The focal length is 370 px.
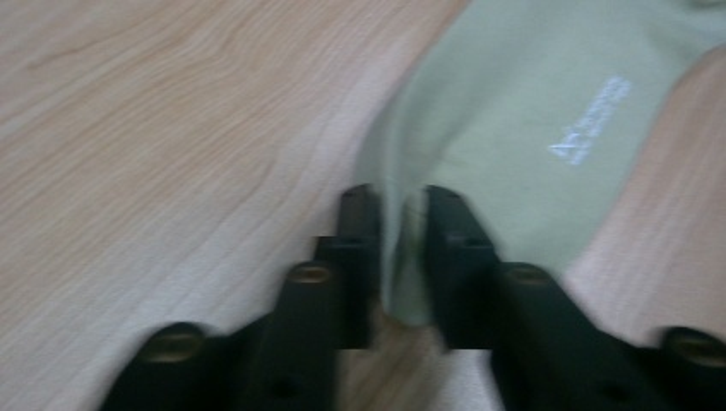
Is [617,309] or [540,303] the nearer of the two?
[540,303]

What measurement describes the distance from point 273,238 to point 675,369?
99mm

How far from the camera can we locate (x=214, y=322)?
0.110m

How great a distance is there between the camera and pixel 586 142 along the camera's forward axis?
0.112m

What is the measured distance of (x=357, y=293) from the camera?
7.7 cm

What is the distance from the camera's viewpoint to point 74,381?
0.104 meters

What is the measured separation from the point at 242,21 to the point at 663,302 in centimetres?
17.8

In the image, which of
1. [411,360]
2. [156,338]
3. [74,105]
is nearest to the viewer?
[156,338]

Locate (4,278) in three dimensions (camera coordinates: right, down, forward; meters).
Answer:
(-0.111, 0.022, 0.114)

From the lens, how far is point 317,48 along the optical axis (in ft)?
0.472

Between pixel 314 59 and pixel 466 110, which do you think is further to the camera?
pixel 314 59

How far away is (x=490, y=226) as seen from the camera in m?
0.099

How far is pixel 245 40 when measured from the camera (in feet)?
0.477

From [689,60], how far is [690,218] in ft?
0.183

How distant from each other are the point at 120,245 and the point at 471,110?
11.9cm

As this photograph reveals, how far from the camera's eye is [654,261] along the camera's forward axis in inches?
4.60

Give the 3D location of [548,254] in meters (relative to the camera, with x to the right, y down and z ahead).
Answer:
(0.049, 0.013, 0.098)

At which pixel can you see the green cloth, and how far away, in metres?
[514,129], 0.112 metres
